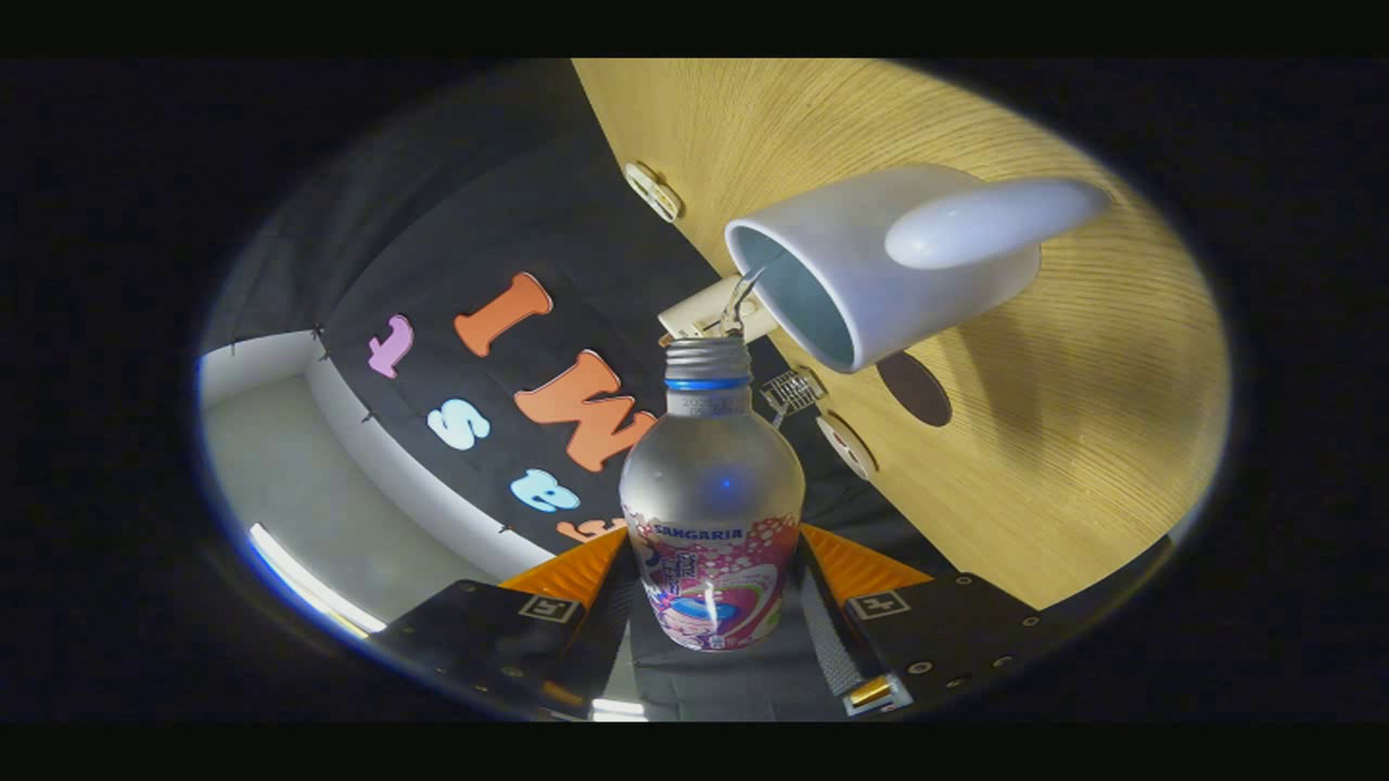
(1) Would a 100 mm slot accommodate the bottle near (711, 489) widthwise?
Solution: Yep
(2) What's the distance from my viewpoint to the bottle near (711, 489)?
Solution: Around 95 mm.
